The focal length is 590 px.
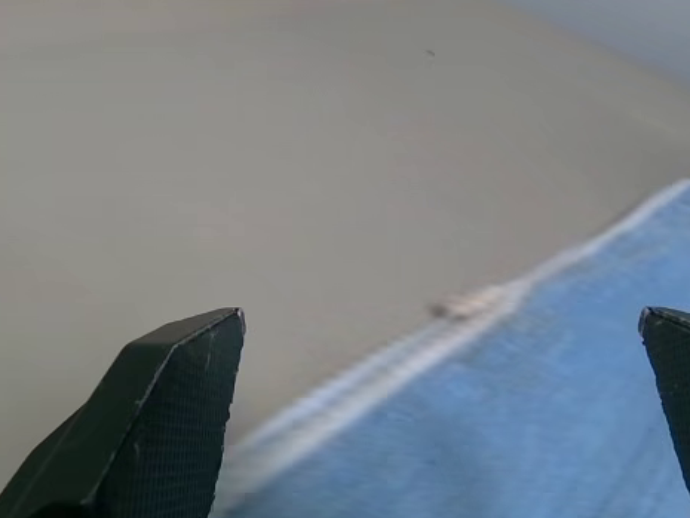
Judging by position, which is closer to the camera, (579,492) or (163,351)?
(163,351)

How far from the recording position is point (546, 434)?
19.1 centimetres

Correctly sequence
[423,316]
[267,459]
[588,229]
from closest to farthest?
[267,459]
[423,316]
[588,229]

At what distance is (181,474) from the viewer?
7.4 cm

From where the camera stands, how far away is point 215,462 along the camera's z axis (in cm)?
8.7

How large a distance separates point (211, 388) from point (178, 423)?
13mm

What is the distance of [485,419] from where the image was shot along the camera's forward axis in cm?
19.1

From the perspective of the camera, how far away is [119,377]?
7.1cm

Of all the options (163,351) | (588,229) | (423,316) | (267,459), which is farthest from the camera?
(588,229)

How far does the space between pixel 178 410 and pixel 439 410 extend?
13.1cm

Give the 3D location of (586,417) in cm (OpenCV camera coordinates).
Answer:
(8.6, 5.7, 20.1)

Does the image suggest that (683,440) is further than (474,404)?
No

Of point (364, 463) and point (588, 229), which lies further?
point (588, 229)

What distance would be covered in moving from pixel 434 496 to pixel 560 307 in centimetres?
12.3

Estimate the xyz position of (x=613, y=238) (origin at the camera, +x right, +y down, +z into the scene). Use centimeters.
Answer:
(15.2, -1.2, 32.2)

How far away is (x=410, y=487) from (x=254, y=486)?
4.4 cm

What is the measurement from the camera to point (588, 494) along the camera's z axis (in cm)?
17.7

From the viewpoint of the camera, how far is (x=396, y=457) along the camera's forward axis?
0.567 ft

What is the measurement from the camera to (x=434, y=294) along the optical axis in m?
0.247

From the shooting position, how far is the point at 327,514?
15.4cm

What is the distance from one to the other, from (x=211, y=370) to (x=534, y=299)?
0.651ft

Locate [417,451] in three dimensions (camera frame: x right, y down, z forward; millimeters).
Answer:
(22, 59, 175)

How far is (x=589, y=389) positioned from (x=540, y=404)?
2.4 centimetres
